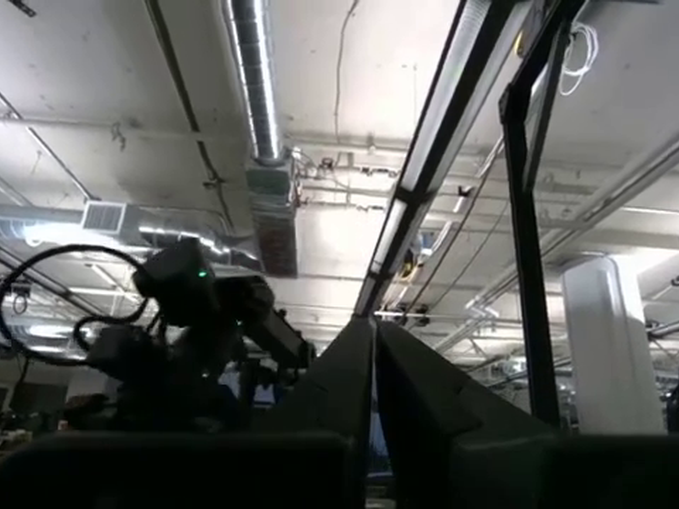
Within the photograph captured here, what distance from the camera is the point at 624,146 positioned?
2.785 meters

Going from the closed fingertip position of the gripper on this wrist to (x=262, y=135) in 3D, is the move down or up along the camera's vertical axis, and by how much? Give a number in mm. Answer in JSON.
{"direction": "up", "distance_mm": 658}

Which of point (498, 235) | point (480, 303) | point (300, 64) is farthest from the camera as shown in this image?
point (480, 303)

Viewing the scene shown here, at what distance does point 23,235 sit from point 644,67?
4318mm

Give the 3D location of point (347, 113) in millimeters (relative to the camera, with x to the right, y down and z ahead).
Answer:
(44, -807, 2637)

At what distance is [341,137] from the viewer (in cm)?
281.0

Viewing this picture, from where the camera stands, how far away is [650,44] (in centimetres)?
220.1

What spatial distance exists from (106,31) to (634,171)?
10.420 ft

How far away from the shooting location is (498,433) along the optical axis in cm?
5.7

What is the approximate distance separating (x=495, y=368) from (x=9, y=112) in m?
4.969

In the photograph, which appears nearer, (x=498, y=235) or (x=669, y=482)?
(x=669, y=482)

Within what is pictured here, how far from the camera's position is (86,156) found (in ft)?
10.124

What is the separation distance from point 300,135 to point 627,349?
2990 millimetres

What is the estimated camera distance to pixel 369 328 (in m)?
0.099

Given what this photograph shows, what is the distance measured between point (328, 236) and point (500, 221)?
4.388 feet

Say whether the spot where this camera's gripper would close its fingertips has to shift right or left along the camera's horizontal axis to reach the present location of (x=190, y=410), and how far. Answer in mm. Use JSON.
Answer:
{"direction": "left", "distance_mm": 129}

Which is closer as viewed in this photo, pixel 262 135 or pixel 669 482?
pixel 669 482

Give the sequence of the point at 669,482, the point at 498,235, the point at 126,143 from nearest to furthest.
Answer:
the point at 669,482
the point at 126,143
the point at 498,235

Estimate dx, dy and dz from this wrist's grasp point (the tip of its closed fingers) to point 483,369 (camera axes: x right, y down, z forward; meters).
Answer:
(1.621, 1.290, 5.097)

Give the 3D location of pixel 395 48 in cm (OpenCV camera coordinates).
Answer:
(27.2, -100.3, 224.0)

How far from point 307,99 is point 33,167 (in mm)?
2106

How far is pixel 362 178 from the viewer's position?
3.149 meters

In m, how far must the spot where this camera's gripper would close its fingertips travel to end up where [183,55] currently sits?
2.593

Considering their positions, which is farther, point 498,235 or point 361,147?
point 498,235

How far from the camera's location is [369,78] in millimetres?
2404

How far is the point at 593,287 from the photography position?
13.093 ft

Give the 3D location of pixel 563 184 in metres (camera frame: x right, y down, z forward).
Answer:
(1.536, -0.479, 3.154)
